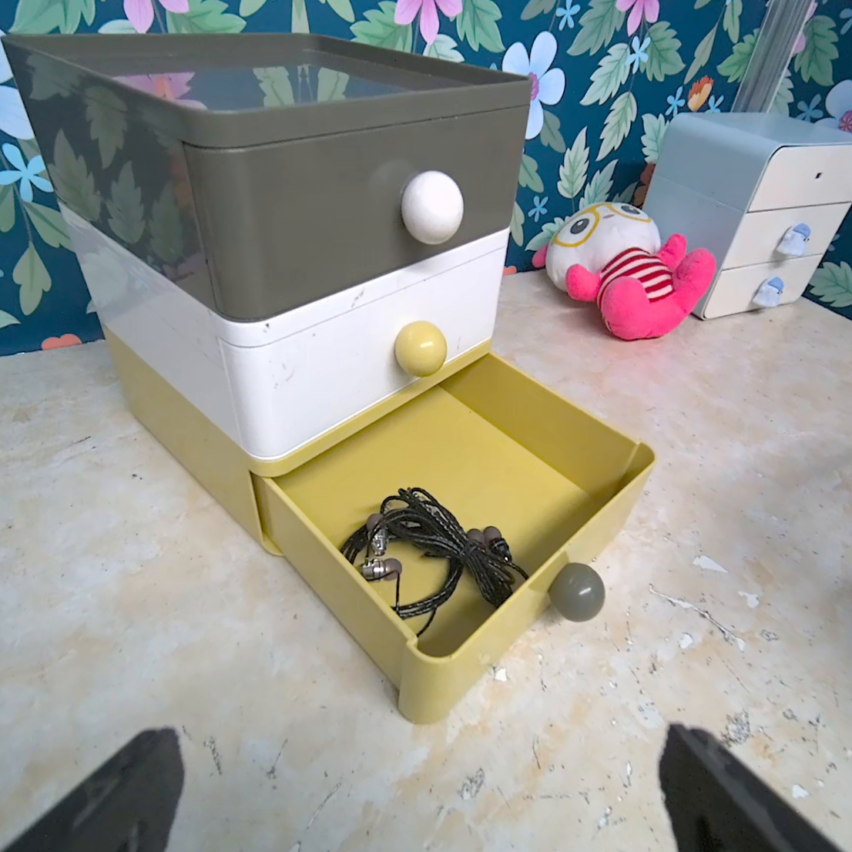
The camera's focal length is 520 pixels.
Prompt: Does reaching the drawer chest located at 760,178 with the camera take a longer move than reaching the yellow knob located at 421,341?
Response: Yes.

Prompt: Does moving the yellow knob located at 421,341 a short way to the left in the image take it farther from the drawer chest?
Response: Yes.

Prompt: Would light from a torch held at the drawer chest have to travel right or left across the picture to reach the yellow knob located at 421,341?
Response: Left.

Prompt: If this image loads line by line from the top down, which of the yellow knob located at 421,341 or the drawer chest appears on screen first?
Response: The drawer chest.

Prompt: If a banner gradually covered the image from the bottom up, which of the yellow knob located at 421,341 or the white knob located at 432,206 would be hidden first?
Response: The yellow knob.

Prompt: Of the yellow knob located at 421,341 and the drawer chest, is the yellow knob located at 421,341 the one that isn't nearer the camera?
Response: No.

